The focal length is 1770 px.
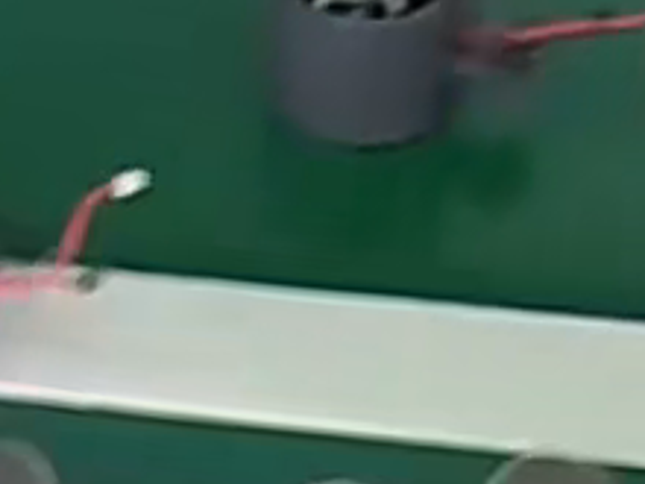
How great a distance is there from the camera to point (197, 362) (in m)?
0.440

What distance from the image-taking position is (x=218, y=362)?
1.447 ft

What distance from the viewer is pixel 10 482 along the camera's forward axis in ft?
1.381

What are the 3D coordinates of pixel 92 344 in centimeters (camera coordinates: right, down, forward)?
(-5.7, 2.5, 43.4)

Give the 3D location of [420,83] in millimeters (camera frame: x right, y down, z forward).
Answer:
(26, -42, 477)

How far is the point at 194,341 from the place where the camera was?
0.440 m

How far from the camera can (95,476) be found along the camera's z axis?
1.389 ft

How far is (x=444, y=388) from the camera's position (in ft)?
1.454

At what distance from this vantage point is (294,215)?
1.752 feet

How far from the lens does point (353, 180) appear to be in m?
0.521

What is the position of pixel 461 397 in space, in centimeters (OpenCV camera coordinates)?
(3.4, 3.8, 44.3)

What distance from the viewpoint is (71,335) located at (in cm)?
43.3
